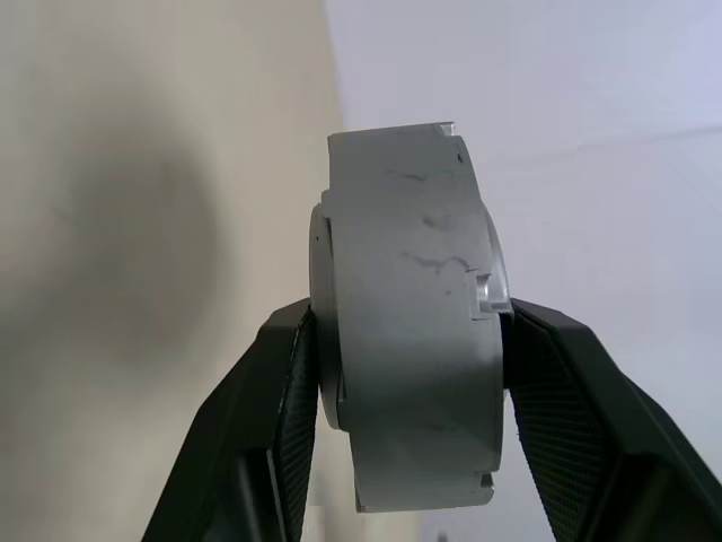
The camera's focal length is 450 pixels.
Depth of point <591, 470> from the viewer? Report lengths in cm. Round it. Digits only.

6

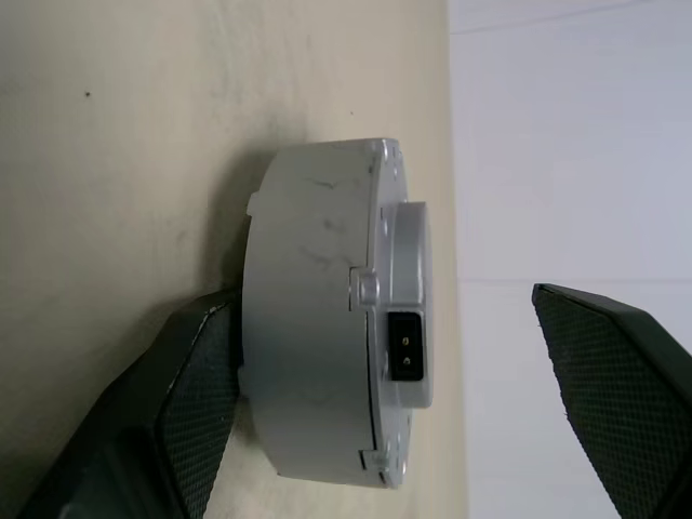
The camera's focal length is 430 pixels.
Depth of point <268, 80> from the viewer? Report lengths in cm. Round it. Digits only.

13

